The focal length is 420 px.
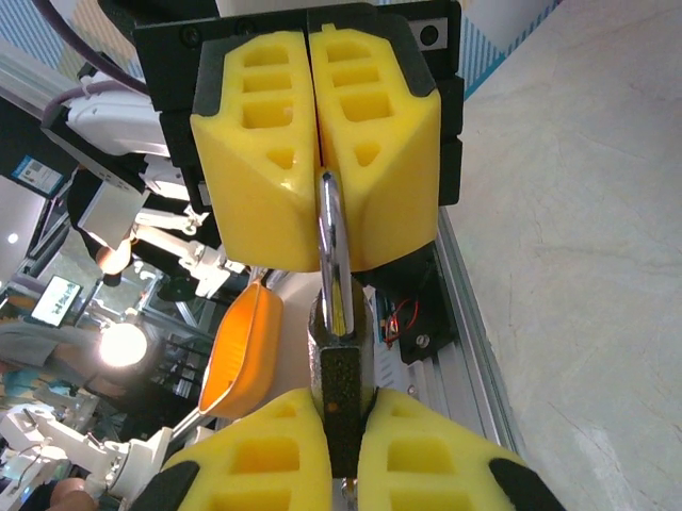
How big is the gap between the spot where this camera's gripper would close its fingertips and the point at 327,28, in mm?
94

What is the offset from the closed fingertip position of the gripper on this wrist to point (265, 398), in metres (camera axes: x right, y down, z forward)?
(-0.114, 0.192, 0.575)

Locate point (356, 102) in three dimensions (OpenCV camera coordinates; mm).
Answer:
(4, -31, 85)

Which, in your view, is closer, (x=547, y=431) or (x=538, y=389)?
(x=547, y=431)

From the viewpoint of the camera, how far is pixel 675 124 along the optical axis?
0.32 meters

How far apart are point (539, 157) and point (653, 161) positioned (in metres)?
0.12

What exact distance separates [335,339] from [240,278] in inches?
52.97

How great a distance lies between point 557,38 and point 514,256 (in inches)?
11.81

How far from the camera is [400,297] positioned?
0.47 meters

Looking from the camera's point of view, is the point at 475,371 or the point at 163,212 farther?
the point at 163,212

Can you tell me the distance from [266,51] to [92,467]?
99.7cm

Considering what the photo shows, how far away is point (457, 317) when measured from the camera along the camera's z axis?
0.41m

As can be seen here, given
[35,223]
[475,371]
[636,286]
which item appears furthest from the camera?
[35,223]

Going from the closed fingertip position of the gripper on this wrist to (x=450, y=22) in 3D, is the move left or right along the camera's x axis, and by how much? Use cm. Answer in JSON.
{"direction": "right", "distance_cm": 3.5}

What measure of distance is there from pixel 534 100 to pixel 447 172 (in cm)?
40.9

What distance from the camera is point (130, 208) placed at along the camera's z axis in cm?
103.0

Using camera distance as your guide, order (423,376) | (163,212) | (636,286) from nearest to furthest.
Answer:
(636,286) → (423,376) → (163,212)

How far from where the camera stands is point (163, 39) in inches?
4.73

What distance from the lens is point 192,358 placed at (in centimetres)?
332.5

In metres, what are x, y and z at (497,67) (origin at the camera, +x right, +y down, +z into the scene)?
(0.244, -0.287, 0.628)

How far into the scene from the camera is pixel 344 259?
0.07 m

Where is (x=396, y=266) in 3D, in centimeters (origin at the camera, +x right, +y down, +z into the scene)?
(6.5, 1.0, 44.7)

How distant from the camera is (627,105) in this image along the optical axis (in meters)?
0.36

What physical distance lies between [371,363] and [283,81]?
0.06m

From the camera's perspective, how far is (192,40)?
0.397ft

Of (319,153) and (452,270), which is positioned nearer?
(319,153)

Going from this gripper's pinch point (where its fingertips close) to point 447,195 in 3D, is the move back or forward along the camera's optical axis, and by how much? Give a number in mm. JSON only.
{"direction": "forward", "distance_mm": 59}
